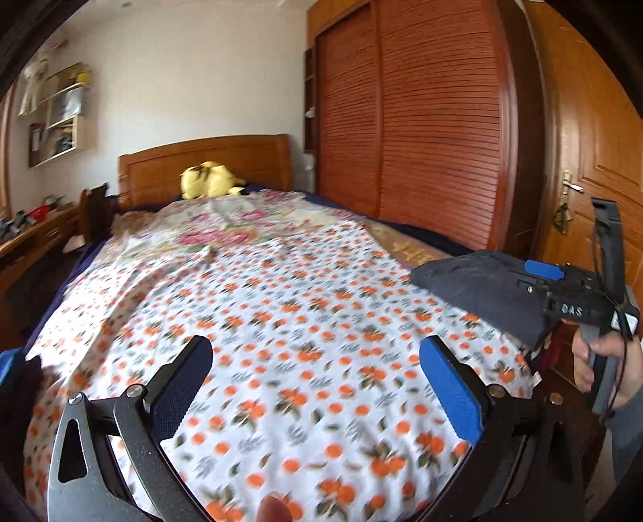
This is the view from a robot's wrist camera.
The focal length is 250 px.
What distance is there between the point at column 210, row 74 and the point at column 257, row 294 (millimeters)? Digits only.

1976

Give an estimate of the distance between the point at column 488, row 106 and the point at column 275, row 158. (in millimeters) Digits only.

1657

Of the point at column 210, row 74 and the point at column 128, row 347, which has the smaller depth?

point at column 128, row 347

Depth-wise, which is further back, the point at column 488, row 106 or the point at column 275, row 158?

point at column 275, row 158

